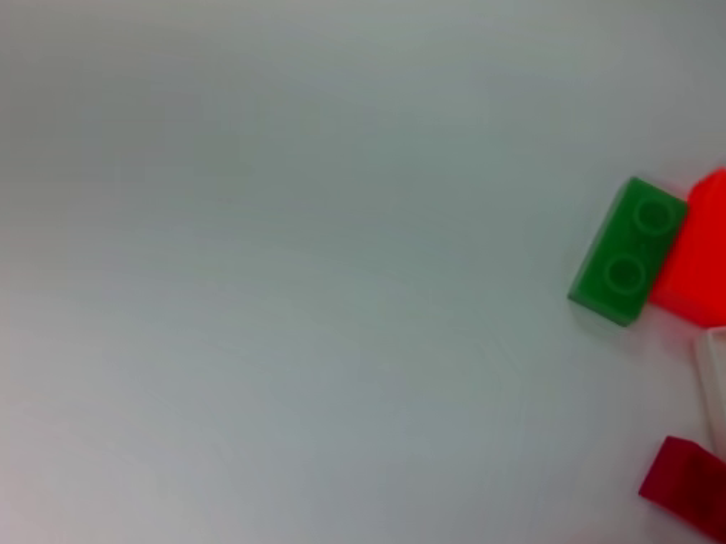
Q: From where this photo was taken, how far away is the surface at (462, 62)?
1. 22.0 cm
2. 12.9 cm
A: 1
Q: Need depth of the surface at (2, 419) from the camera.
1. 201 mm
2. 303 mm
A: 1
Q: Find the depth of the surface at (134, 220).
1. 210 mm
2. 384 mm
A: 1
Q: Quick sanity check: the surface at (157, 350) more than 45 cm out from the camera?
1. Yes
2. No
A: 2
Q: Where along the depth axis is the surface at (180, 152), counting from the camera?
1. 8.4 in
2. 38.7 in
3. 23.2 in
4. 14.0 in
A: 1
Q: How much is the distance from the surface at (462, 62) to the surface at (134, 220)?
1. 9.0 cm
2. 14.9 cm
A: 1
